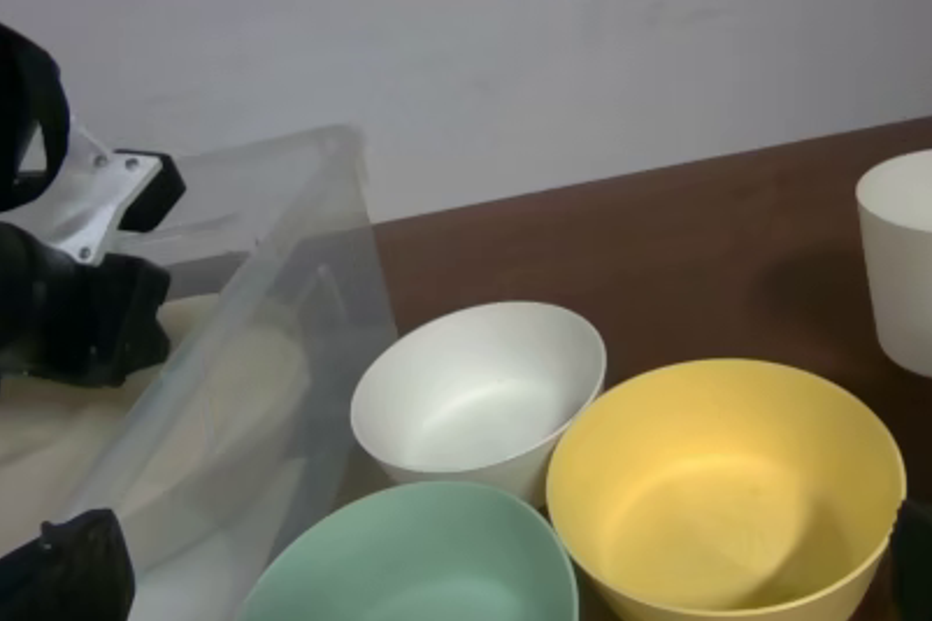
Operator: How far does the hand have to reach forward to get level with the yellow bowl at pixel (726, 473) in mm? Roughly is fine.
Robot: 182 mm
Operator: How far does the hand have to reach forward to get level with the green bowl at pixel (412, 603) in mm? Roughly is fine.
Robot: 144 mm
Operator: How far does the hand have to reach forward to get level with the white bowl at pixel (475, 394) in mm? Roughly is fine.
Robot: 268 mm
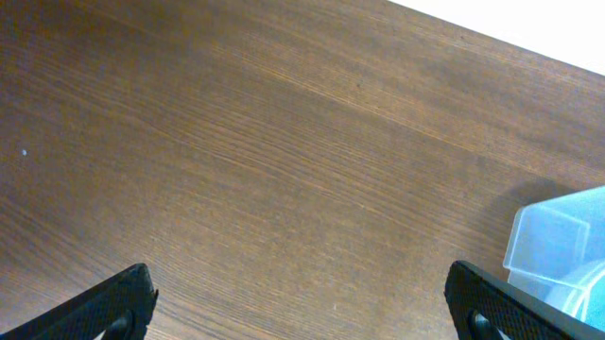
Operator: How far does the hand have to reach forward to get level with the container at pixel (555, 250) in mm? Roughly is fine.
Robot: 169 mm
